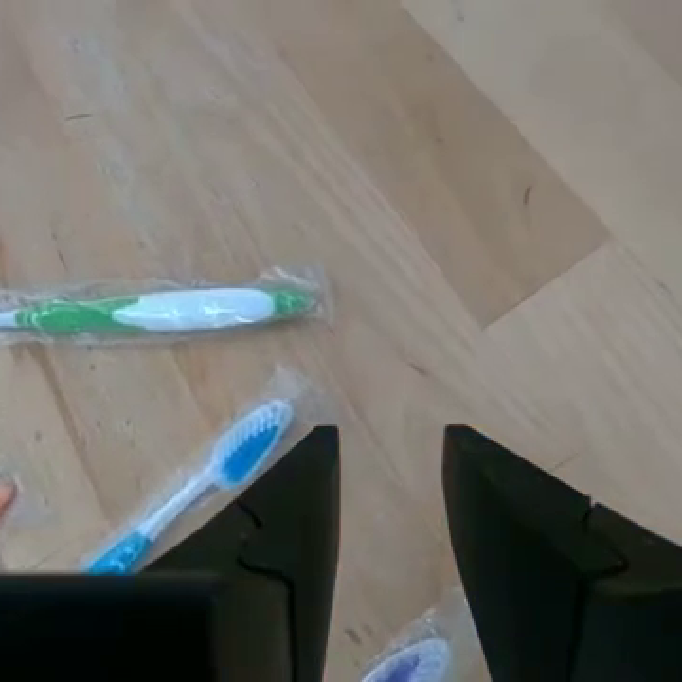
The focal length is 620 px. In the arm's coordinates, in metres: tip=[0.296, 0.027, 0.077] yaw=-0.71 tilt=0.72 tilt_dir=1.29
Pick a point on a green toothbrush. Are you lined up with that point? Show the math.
Green toothbrush: at (91, 313)
Spot straight below the gripper: (460, 480)
Offset right in the picture ~ -0.129 m
Offset up in the picture ~ 0.062 m
Picture right, in the arm's axes = (cos(yaw), sin(yaw)) = (cos(-0.71), sin(-0.71)) = (0.758, -0.652)
Picture up, in the arm's axes = (-sin(yaw), cos(yaw)) = (0.652, 0.758)
Move = offset right * picture right + offset up * picture up = -0.129 * (0.758, -0.652) + 0.062 * (0.652, 0.758) = (-0.057, 0.131) m
New position = tip + move = (0.296, 0.027) + (-0.057, 0.131) = (0.239, 0.158) m
Distance to move = sqrt((-0.057)**2 + 0.131**2) = 0.143 m
Lined up (within 0.02 m)? 0.143 >= 0.02, so no
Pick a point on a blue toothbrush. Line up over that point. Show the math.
Blue toothbrush: at (197, 482)
Spot straight below the gripper: (460, 480)
Offset right in the picture ~ -0.084 m
Offset up in the picture ~ 0.000 m
Picture right, in the arm's axes = (cos(yaw), sin(yaw)) = (cos(-0.71), sin(-0.71)) = (0.758, -0.652)
Picture up, in the arm's axes = (-sin(yaw), cos(yaw)) = (0.652, 0.758)
Move = offset right * picture right + offset up * picture up = -0.084 * (0.758, -0.652) + 0.000 * (0.652, 0.758) = (-0.064, 0.055) m
New position = tip + move = (0.296, 0.027) + (-0.064, 0.055) = (0.232, 0.082) m
Distance to move = sqrt((-0.064)**2 + 0.055**2) = 0.084 m
Lined up already (within 0.02 m)? 0.084 >= 0.02, so no
